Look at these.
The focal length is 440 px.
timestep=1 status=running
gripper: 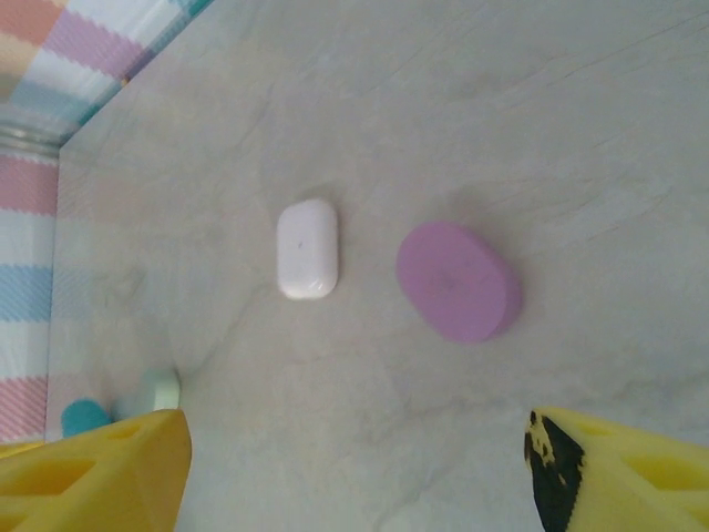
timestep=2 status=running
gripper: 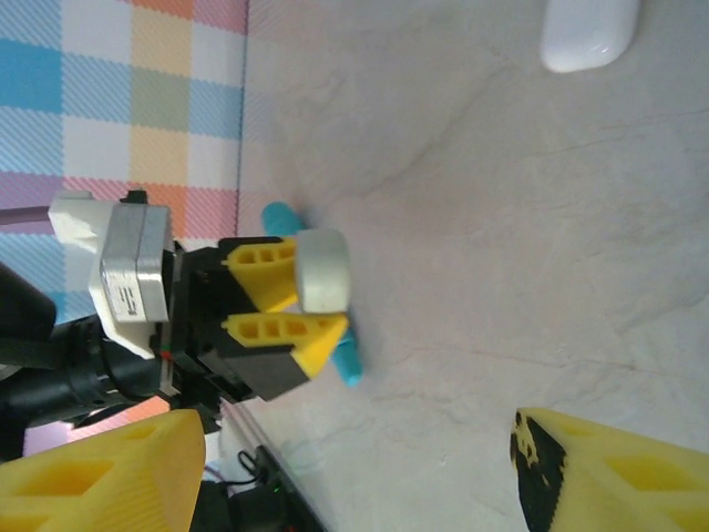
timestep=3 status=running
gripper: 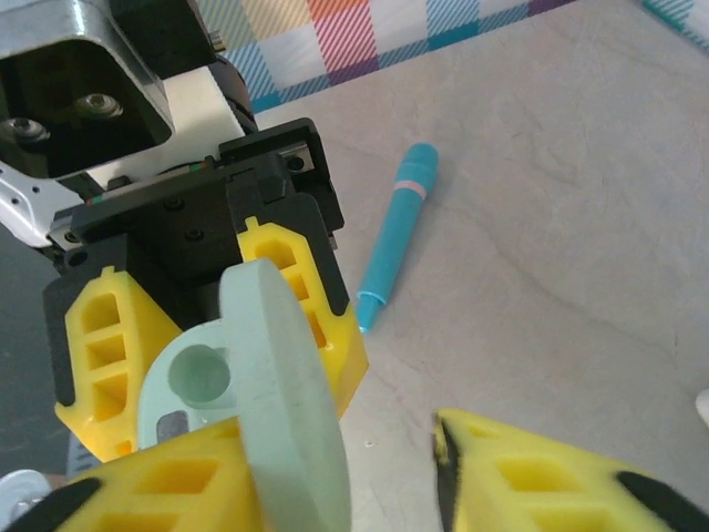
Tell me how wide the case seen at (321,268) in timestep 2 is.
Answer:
approx. 1.1 inches
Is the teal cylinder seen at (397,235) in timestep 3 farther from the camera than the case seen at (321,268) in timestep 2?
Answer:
yes
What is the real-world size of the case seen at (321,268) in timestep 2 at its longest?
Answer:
approx. 1.7 inches
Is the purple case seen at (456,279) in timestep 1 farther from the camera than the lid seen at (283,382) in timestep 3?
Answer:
yes
